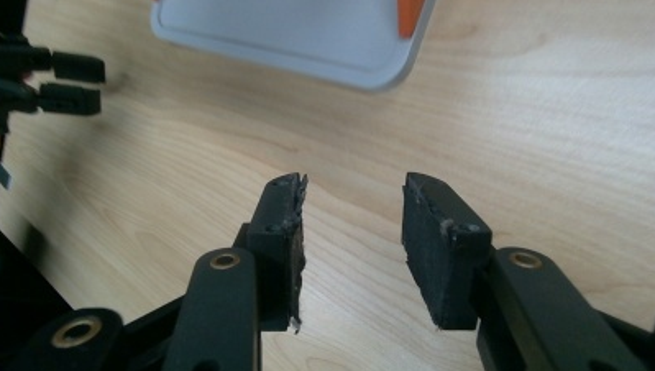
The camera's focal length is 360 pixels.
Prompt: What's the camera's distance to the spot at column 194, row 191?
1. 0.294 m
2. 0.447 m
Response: 1

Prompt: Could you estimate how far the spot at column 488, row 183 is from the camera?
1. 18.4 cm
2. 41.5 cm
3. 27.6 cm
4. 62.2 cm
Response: 1

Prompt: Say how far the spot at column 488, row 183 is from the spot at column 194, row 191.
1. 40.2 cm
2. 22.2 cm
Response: 2

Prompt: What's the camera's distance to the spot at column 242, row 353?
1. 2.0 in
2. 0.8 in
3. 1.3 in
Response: 1

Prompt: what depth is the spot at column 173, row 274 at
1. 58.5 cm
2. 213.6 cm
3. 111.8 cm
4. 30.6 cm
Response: 4

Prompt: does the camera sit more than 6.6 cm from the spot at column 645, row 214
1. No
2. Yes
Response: 2

